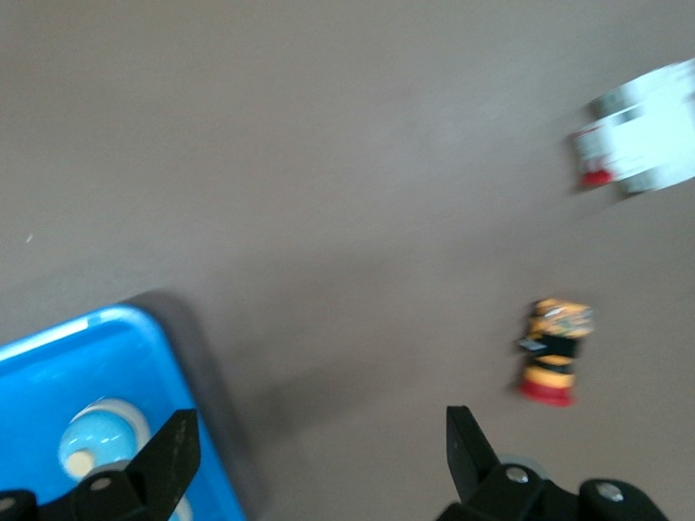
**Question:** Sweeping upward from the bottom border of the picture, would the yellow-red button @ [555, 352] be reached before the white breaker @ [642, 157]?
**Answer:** yes

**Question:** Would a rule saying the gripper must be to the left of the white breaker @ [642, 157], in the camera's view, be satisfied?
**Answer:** yes

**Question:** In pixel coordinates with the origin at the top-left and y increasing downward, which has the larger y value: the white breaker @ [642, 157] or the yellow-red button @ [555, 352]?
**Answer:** the yellow-red button

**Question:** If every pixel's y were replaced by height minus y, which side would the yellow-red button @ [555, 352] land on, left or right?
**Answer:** right

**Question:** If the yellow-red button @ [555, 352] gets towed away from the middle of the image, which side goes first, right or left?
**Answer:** right

